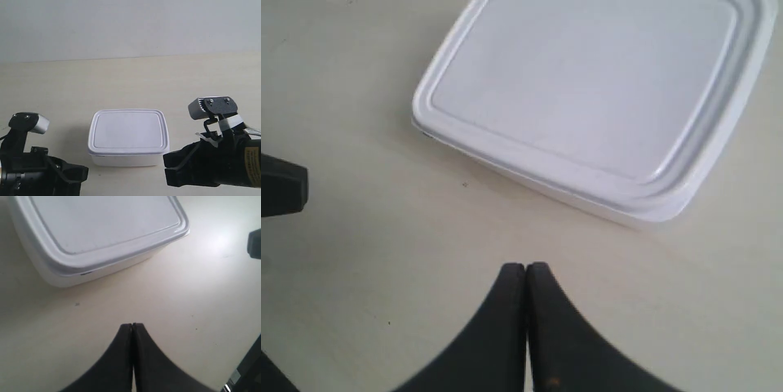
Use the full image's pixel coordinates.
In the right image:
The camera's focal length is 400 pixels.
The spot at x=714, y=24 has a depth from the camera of 26.5 cm.
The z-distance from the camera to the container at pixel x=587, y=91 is 28.4 cm.
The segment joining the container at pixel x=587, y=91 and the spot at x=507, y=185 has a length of 8.8 cm.
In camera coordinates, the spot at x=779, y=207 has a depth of 21.5 cm.
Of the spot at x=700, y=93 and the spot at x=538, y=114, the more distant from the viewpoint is the spot at x=538, y=114.
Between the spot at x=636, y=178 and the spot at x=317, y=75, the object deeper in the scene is the spot at x=317, y=75.
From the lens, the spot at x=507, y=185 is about 29.5 cm away.
